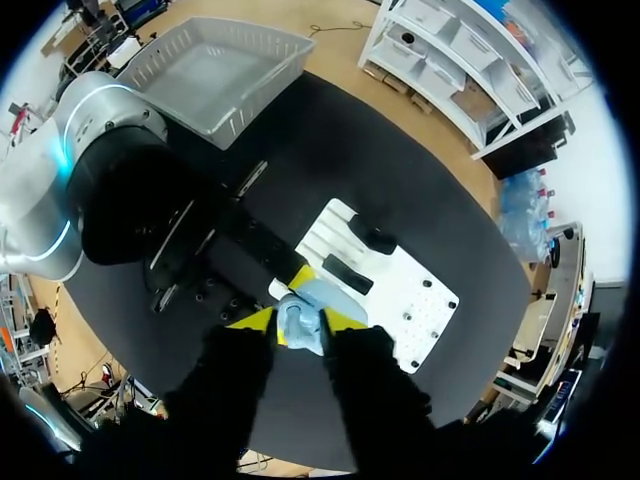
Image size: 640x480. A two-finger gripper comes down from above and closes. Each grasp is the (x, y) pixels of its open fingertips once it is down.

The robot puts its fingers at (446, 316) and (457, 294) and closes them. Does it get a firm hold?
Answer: Yes

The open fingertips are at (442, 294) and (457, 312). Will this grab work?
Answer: Yes

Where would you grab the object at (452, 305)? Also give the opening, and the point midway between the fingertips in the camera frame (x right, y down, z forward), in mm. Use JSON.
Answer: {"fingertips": [[447, 314], [453, 294]], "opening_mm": 36, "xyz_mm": [252, 126, 296]}

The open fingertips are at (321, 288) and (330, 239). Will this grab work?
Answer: Yes

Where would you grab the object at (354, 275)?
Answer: [[333, 286], [351, 259]]

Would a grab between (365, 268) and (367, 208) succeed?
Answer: Yes

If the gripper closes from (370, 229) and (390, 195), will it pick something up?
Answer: No

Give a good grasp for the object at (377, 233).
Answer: [[357, 252], [373, 222]]

